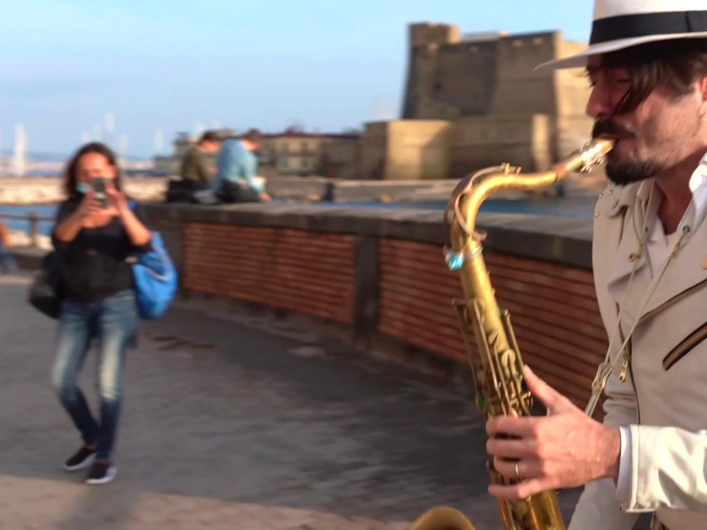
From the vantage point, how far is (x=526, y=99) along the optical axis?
7314 centimetres

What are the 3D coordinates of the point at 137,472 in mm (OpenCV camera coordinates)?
(-1191, 1145, 6022)

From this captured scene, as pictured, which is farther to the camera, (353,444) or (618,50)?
(353,444)

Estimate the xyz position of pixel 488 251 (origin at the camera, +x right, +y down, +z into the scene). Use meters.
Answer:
(0.87, -0.09, 7.05)

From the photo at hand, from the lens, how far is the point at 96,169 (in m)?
6.06

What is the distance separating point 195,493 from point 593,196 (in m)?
46.6

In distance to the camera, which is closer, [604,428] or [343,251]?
[604,428]

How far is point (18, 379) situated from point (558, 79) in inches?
2588

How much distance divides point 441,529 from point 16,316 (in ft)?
32.3

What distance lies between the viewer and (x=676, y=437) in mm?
1736

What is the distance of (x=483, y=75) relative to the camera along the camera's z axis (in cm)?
7655

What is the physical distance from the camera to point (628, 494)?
1742mm

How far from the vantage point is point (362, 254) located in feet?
29.4

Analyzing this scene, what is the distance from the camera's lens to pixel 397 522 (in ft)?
16.7

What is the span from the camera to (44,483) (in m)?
5.87

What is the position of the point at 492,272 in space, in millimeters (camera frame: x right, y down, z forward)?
(887, 49, 6984)

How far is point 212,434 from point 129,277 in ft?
4.10

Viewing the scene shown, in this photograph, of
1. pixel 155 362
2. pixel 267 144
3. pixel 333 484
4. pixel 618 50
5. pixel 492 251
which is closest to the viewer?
pixel 618 50

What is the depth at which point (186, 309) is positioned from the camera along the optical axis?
11.5 m

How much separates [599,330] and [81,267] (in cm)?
278

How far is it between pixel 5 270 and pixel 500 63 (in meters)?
62.1

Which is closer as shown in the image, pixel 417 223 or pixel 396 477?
pixel 396 477

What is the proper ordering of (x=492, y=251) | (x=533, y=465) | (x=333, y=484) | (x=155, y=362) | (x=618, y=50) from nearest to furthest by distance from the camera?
(x=533, y=465) < (x=618, y=50) < (x=333, y=484) < (x=492, y=251) < (x=155, y=362)
